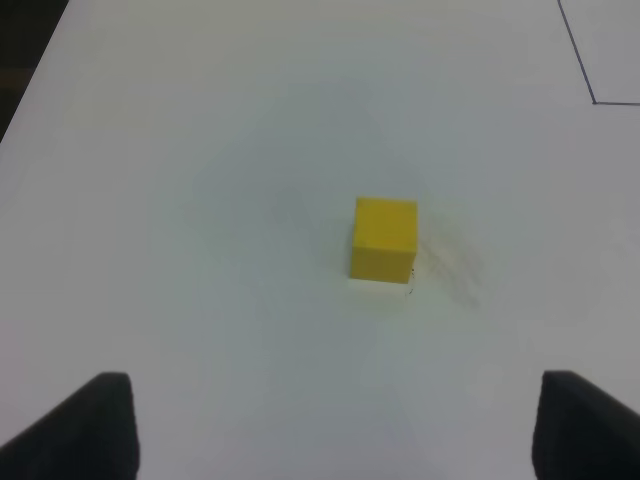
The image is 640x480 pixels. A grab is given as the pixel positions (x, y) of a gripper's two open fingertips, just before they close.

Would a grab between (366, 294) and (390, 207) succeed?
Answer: Yes

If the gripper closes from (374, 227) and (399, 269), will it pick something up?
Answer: No

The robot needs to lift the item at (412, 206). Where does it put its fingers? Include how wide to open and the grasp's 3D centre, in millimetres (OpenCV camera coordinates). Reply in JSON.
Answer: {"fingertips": [[335, 244], [426, 253]], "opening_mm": 61, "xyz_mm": [37, 4, 405]}

